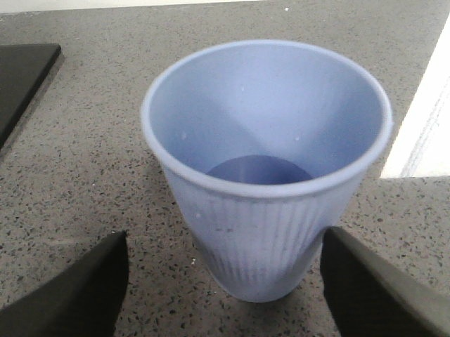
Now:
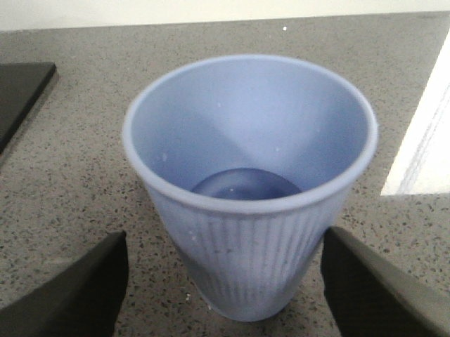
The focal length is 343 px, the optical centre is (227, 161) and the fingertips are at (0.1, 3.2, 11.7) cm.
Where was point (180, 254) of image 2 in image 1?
[185, 224]
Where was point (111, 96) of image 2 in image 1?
[116, 76]
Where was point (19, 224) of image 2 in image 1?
[32, 196]
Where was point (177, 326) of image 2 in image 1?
[184, 286]
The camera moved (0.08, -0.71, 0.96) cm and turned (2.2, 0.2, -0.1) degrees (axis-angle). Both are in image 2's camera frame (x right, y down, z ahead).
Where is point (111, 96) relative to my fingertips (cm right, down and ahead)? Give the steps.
Same point in image 1: (116, 76)
Lens distortion: small
Without the rotation = (116, 76) rotated by (-2.2, -0.2, 0.1) degrees = (116, 90)
Shift in y = 90 − 96 = -6 px, too small to triangulate
Depth by eye ≈ 31.2 cm
Right of the camera = (x − centre x) × depth ÷ focal length = (111 − 227) × 31.2 ÷ 343 = -10.6 cm
Down from the camera = (y − centre y) × depth ÷ focal length = (96 − 161) × 31.2 ÷ 343 = -5.9 cm
Offset = (right, down, depth) − fingertips = (-10.6, -5.9, 31.2) − (0.1, 3.2, 11.7) = (-10.7, -9.1, 19.5) cm
If I closed now, would that point be between the fingertips? no
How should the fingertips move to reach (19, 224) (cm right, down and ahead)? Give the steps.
Same point in image 1: (32, 196)
Lens distortion: small, but the shift is too small to rely on once the turn is undone
Depth by eye ≈ 21.4 cm
Right of the camera ≈ -12.8 cm
Down from the camera ≈ 3.9 cm
Offset = (right, down, depth) − fingertips = (-12.8, 3.9, 21.4) − (0.1, 3.2, 11.7) = (-12.9, 0.7, 9.7) cm
If I closed now, would that point be between the fingertips? no
